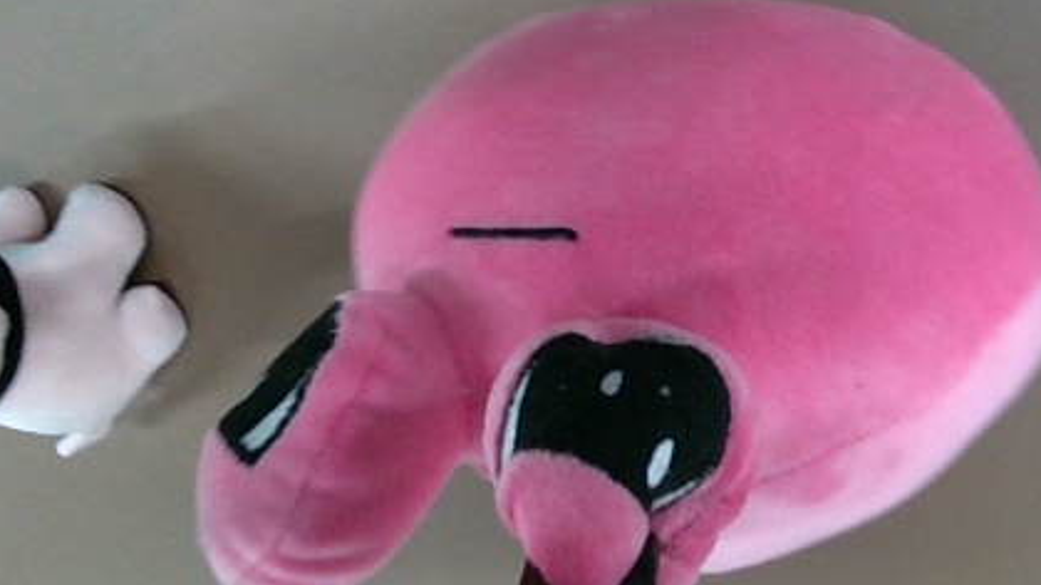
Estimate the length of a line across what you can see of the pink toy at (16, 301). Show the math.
True size ≈ 12.0 cm
Edge pixels: (9, 189), (24, 429)
Size in pixels = sqrt((24 - 9)^2 + (429 - 189)^2) = 240 px
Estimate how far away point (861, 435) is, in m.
0.19
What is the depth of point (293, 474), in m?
0.15
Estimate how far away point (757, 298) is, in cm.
18.2
